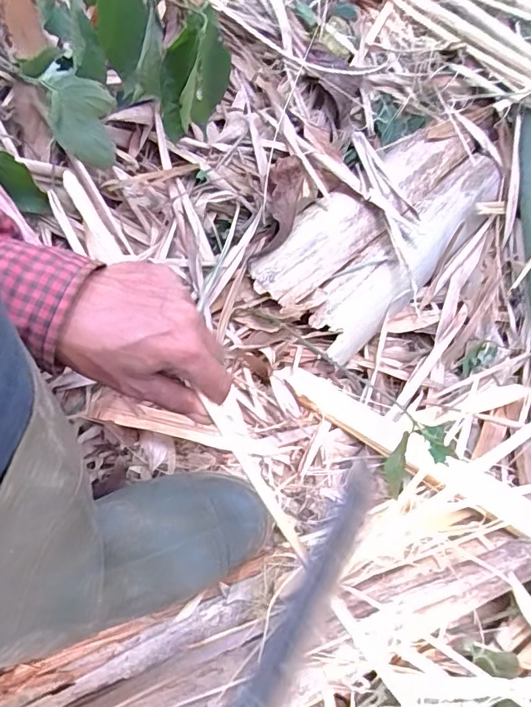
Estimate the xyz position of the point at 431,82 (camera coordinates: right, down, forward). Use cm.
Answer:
(23.9, -39.1, 72.9)

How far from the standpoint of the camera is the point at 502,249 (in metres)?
0.705

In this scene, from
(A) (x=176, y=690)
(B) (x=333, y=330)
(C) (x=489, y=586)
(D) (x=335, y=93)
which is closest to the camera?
(A) (x=176, y=690)

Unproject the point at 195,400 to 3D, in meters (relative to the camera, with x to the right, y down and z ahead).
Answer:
(-0.043, 0.029, 0.315)

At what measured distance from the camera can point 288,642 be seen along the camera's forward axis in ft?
0.952

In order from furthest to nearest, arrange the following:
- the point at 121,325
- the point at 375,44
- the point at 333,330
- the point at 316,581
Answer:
1. the point at 375,44
2. the point at 333,330
3. the point at 316,581
4. the point at 121,325

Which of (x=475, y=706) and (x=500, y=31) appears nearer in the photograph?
(x=475, y=706)

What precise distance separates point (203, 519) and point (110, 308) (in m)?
0.217

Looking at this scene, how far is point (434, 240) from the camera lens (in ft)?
2.139

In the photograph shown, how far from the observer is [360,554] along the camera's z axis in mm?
457

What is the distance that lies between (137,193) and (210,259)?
0.107 meters

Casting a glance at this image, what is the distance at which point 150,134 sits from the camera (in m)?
0.590

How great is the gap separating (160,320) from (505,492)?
383 mm

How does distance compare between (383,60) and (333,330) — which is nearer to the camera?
(333,330)

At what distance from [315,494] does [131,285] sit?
0.320 meters

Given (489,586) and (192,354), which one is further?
(489,586)

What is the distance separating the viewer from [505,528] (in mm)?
467

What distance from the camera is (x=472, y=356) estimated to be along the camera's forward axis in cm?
62.4

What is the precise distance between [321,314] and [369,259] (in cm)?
10.7

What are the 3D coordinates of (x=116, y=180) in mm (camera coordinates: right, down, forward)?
(-154, -180, 526)

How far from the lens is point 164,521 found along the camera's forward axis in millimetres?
410

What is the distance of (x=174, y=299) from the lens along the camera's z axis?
291 millimetres

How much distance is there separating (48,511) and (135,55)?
405 millimetres
